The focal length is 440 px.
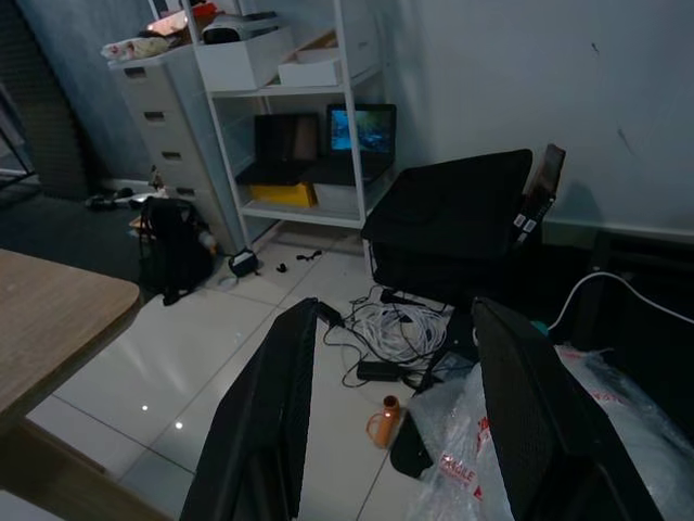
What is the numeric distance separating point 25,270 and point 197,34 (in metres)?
1.074

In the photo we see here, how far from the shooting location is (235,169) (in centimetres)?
158.0

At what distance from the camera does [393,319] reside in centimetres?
127.2

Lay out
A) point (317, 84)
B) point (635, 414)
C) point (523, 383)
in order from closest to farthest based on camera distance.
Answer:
point (523, 383) < point (635, 414) < point (317, 84)

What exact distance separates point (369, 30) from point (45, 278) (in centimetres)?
108.5

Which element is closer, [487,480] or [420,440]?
[487,480]

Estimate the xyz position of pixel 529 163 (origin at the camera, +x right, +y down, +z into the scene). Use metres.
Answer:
(0.471, -0.241, 1.154)

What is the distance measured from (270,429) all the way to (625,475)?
0.168 feet

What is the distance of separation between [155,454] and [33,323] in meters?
0.828

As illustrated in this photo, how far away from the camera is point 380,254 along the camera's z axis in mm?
1302

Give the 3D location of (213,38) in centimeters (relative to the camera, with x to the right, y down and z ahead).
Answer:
(-39.3, -63.2, 128.7)

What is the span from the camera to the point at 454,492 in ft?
2.646

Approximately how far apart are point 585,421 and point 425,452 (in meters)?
0.949

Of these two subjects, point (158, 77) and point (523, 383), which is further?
point (158, 77)

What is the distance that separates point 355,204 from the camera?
1386 millimetres

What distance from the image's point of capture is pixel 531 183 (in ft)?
3.510

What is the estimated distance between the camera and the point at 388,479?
91.3 cm

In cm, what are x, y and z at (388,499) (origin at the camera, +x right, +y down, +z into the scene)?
(8.0, 48.3, 88.1)

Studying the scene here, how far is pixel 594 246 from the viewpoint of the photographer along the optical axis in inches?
46.56

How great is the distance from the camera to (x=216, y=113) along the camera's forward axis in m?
1.436

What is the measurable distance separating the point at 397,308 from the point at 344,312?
16.4cm

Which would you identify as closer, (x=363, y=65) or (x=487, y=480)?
(x=487, y=480)

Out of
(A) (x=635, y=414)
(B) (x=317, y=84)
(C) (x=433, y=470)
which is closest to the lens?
(A) (x=635, y=414)
